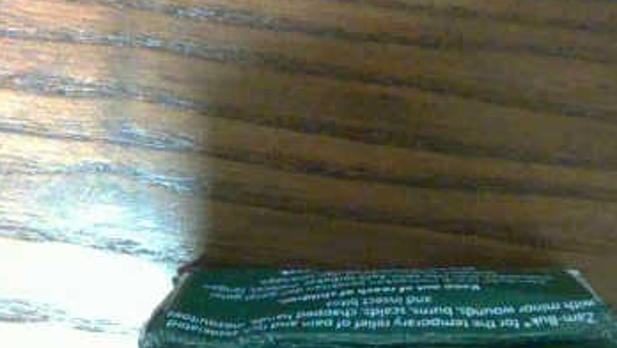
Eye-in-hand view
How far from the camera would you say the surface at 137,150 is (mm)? 92 mm.
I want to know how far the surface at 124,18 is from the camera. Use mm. 88 mm.
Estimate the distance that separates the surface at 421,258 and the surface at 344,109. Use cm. 2.7 cm.
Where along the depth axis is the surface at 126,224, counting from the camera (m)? 0.094 m.
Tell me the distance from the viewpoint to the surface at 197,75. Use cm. 8.9 cm.
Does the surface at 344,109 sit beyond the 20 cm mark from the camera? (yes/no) No.
